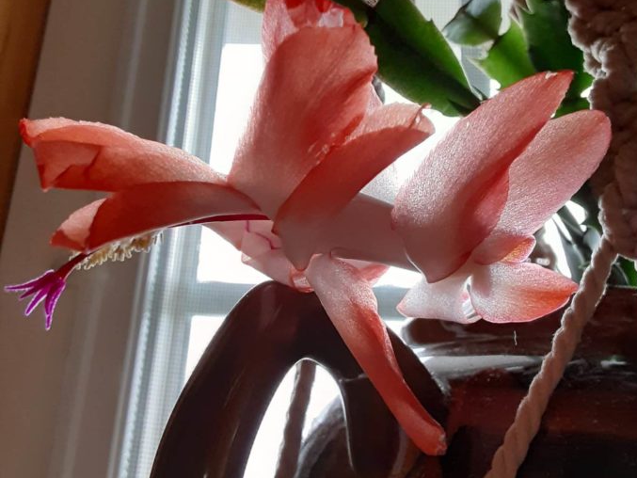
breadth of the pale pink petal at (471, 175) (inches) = 0.4
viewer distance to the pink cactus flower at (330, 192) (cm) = 13.6
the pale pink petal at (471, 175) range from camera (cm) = 13.7
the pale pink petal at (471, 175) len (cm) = 3.2
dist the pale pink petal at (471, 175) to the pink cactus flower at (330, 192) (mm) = 18
